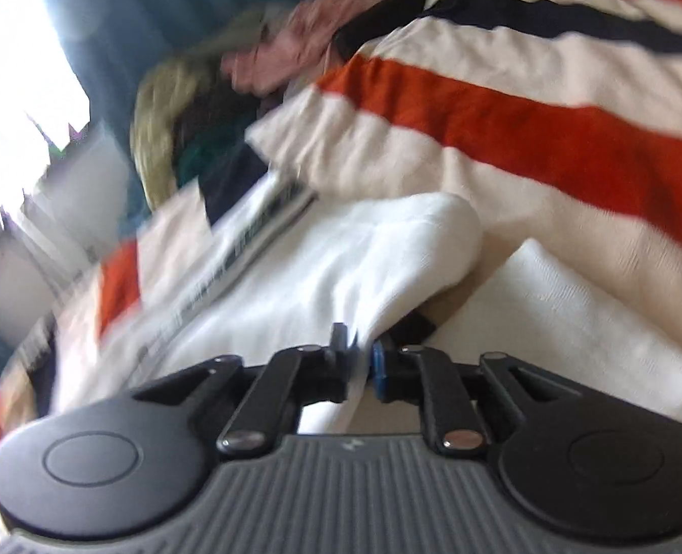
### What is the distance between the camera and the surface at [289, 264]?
about 25 cm

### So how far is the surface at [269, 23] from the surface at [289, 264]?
about 123 cm

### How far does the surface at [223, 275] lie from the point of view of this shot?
about 28 cm

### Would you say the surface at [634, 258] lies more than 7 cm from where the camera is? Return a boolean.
true

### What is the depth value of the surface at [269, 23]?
about 109 cm

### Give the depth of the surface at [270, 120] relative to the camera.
about 46 cm

